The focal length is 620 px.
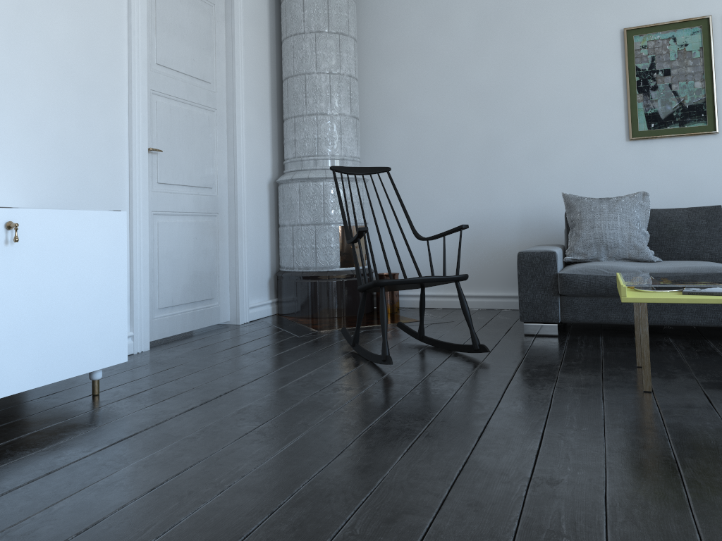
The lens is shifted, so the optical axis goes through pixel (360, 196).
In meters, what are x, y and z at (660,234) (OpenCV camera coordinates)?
(1.91, 0.24, 3.95)

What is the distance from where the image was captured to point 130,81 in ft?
11.2

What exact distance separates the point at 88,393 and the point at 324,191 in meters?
2.38

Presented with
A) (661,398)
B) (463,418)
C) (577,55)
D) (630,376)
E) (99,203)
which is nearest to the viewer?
(463,418)

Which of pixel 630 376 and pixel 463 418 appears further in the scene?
pixel 630 376

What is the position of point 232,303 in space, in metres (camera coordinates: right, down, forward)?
(-0.90, 0.74, 4.32)

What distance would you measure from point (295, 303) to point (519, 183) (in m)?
1.91

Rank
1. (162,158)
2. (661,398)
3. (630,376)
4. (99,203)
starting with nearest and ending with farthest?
(661,398), (630,376), (99,203), (162,158)

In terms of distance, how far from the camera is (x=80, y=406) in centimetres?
231

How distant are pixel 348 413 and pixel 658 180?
3.21 metres

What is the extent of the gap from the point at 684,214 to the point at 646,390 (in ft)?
6.72

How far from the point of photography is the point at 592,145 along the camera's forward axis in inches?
178

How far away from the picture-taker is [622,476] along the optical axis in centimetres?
153

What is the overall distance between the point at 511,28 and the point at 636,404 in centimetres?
332

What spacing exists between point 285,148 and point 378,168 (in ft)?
4.44

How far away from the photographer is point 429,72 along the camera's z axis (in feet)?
16.4

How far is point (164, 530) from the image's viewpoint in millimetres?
1314

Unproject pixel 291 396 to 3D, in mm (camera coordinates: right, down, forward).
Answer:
(-266, 764, 2374)

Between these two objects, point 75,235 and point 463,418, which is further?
point 75,235

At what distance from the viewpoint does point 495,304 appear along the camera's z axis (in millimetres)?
4709

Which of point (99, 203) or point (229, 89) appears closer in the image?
point (99, 203)

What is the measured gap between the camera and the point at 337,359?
303 cm

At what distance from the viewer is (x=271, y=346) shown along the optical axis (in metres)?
3.41
